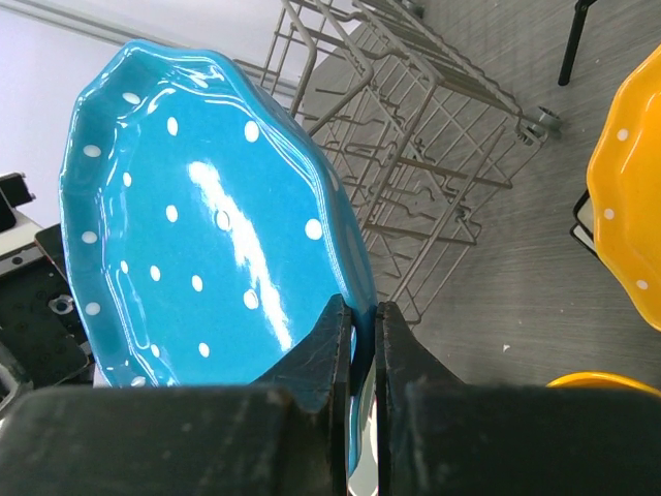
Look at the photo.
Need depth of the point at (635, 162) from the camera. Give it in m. 0.253
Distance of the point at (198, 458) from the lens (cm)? 3.2
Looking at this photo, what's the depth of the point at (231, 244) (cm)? 18.8
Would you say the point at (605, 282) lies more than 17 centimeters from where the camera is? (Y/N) Y.
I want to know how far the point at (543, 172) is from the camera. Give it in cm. 38.7
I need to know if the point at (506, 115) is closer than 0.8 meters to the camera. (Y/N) Y.
